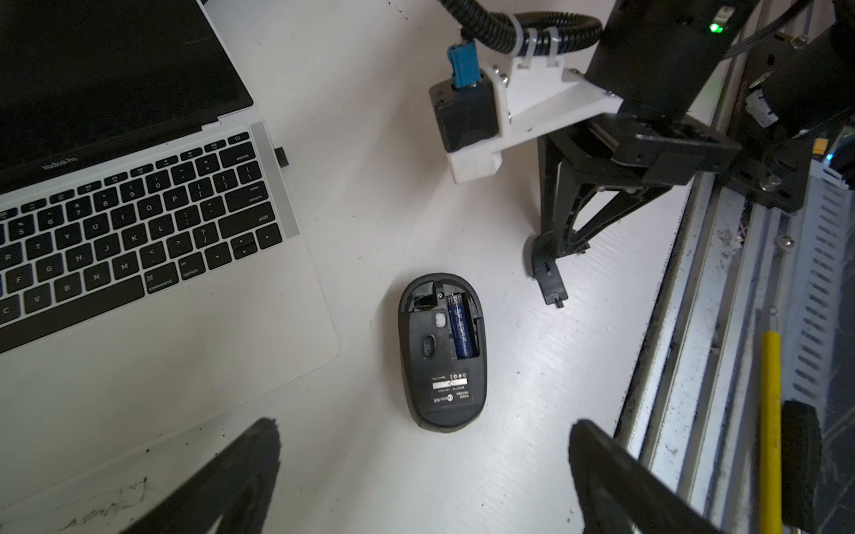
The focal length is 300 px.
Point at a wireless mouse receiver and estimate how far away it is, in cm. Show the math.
Pixel: (441, 316)
Edges: (402, 356), (486, 347)
Span in the image = √((486 − 402)² + (356 − 347)²) = 84 px
Actual span ≈ 5.5 cm
Depth = focal length × actual span / span in the image = 300 × 5.5 / 84 = 19.6 cm
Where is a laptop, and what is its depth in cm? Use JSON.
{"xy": [164, 314], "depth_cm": 21.3}
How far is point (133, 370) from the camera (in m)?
0.203
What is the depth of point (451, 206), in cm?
24.8
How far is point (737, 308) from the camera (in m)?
0.235
